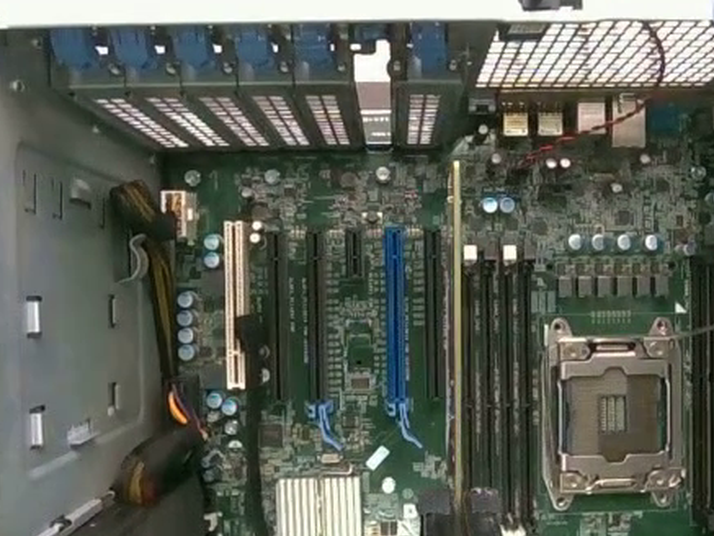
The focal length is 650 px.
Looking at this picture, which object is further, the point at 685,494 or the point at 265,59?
the point at 685,494

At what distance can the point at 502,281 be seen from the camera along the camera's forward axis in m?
0.338

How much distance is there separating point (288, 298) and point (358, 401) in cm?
6.6

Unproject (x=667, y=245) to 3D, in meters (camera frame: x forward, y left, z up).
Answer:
(0.336, -0.169, 0.012)

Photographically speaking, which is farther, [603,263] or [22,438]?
[603,263]

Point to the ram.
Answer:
[456,322]

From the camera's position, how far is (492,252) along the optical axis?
32.3 cm

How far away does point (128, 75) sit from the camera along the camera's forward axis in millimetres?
245

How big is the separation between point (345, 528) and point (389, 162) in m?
0.195

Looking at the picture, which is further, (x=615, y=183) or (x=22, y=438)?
(x=615, y=183)

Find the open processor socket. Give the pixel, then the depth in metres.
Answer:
(613, 414), 0.333 metres

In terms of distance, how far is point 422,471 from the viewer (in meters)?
0.340

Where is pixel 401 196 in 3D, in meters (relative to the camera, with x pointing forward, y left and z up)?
(0.347, -0.024, 0.038)

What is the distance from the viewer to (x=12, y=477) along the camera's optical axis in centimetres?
21.5

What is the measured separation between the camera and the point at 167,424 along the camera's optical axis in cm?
34.3

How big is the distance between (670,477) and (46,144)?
333 millimetres

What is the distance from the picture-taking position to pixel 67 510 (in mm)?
248

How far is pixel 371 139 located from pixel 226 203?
0.281 feet

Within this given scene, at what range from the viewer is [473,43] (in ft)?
0.829
